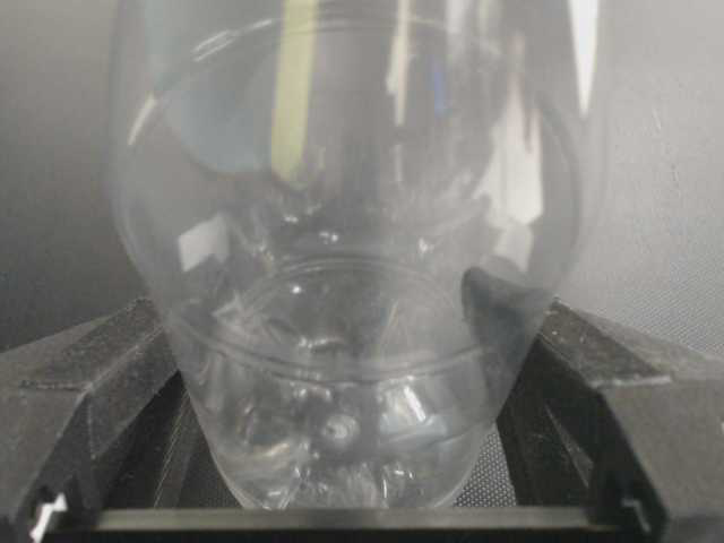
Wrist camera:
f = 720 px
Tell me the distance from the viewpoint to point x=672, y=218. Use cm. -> 20.8
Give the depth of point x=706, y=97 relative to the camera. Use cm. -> 22.9
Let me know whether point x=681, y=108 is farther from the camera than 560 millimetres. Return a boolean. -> False
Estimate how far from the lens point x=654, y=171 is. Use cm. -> 21.8
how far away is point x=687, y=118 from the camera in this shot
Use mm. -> 226
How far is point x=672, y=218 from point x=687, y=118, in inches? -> 1.6
